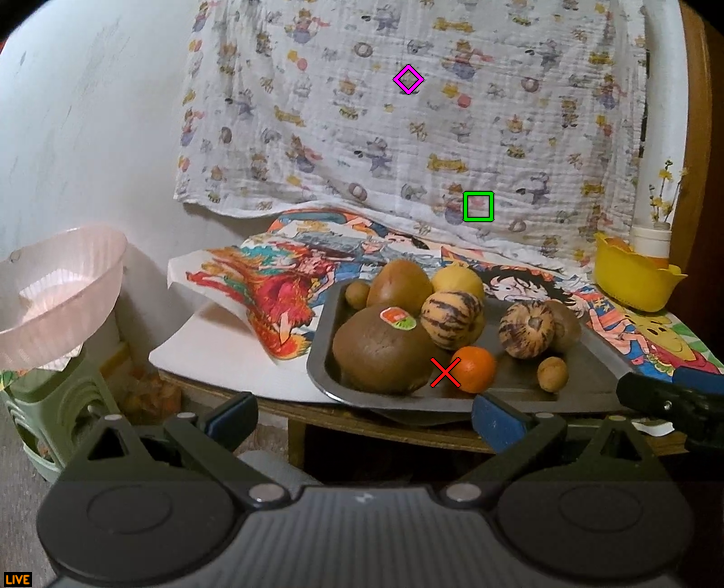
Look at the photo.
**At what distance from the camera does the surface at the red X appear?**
Roughly 241 mm.

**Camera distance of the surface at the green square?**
Roughly 576 mm.

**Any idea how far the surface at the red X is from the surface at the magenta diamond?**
Roughly 525 mm.

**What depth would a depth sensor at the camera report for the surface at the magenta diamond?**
Roughly 489 mm.

